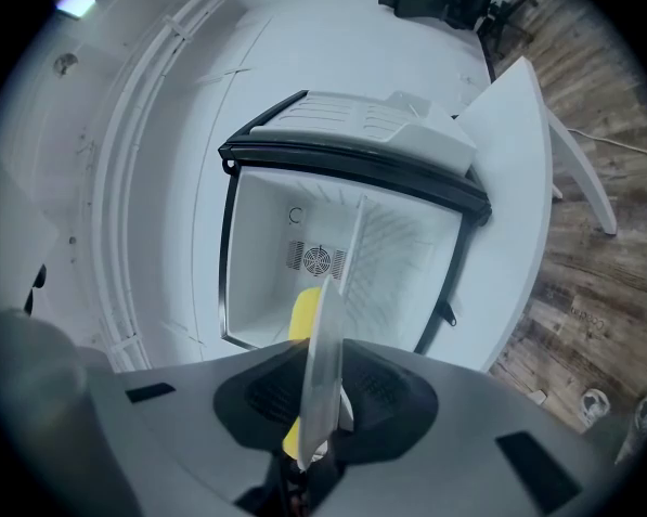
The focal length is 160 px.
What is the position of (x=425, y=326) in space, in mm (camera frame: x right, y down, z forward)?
(200, 135, 275)

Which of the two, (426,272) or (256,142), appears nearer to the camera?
(256,142)

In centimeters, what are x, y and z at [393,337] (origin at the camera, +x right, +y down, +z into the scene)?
(17.9, 20.3, 37.3)

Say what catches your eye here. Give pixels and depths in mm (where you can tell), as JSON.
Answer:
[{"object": "corn", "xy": [303, 310], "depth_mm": 154}, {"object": "plate", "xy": [322, 348]}, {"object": "vent", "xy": [314, 259], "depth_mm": 491}]

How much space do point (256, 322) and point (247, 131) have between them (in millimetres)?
439

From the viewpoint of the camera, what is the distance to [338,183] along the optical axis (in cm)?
25.8

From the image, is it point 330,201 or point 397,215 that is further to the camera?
point 330,201

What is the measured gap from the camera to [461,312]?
0.234 meters

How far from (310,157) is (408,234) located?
1.168ft

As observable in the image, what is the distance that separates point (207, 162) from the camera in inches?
37.96

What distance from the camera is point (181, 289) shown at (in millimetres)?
1219

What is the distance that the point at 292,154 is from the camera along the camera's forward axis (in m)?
0.222

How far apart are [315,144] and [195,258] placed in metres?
1.364

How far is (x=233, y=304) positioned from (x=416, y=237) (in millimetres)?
476

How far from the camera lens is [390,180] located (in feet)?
0.729

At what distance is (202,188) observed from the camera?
3.299ft

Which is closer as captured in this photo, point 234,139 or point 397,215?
point 234,139

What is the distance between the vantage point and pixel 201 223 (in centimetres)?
105.6
